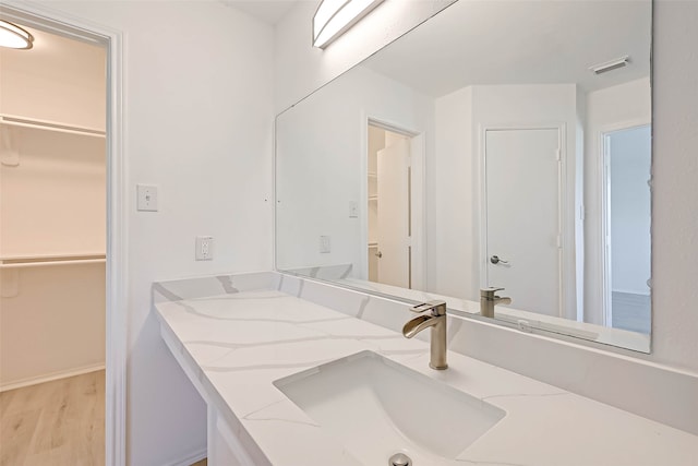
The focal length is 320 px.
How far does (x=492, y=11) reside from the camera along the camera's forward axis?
0.84 m

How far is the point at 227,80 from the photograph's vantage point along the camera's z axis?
157 cm

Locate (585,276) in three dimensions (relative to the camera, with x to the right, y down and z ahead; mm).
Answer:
(529, 98, 716)

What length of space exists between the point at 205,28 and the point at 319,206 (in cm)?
98

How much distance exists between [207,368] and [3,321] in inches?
96.4

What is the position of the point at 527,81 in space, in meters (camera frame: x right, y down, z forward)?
(0.44, -0.37, 0.78)

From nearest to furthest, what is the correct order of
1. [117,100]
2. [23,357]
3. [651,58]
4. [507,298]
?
[651,58]
[507,298]
[117,100]
[23,357]

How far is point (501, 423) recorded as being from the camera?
1.77 feet

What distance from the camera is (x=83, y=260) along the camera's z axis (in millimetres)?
2291

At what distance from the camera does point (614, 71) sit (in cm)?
63

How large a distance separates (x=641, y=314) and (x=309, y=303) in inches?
42.3

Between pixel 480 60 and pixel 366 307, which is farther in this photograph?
pixel 366 307

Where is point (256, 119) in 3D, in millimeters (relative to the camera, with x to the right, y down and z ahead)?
(-481, -592, 1668)

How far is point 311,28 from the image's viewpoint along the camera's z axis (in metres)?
1.45

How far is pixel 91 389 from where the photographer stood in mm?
2209

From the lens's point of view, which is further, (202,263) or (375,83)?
(202,263)

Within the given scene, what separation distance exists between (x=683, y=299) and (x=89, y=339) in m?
3.29

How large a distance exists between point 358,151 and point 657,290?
1.03m

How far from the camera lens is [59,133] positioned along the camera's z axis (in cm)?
229

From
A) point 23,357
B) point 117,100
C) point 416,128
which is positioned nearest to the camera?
point 416,128

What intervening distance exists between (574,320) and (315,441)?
0.60 metres

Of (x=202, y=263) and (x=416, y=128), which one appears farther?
(x=202, y=263)

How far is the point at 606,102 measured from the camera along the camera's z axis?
651 mm
